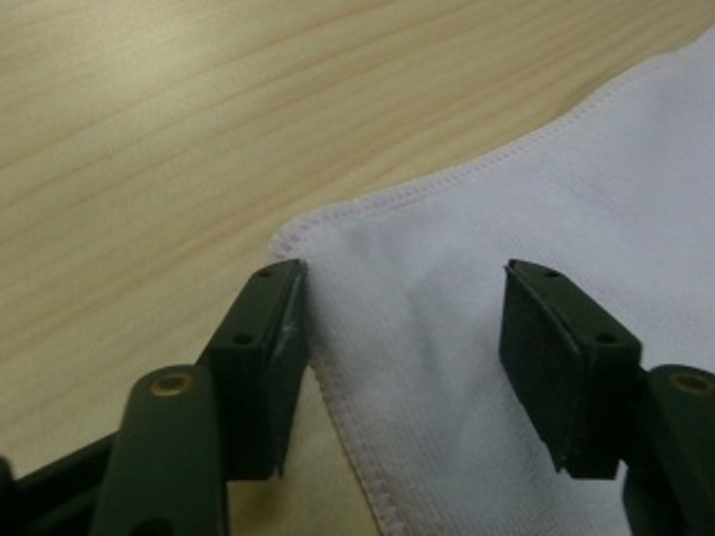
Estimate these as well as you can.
Operator: Give the depth of the towel at pixel (x=608, y=168) relative to the camera.
Robot: Maybe 5.7 inches.
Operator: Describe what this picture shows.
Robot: A black two-fingered gripper is positioned over the corner of a pale cloth with stitched edges on a light wood-grain surface.
Operator: Estimate the distance from the camera to the spot at pixel (x=72, y=353).
Robot: 4.1 inches, roughly.
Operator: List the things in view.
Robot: pale cloth, black gripper fingers, wood-grain surface
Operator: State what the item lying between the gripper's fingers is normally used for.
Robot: wiping or drying things
Operator: Looking at this photo, what's the depth of the spot at pixel (x=329, y=123)?
Robot: About 5.7 inches from the camera.
Operator: Camera-wise, the spot at pixel (x=579, y=65) or the spot at pixel (x=351, y=333), which is closer?
Robot: Closer: the spot at pixel (x=351, y=333)
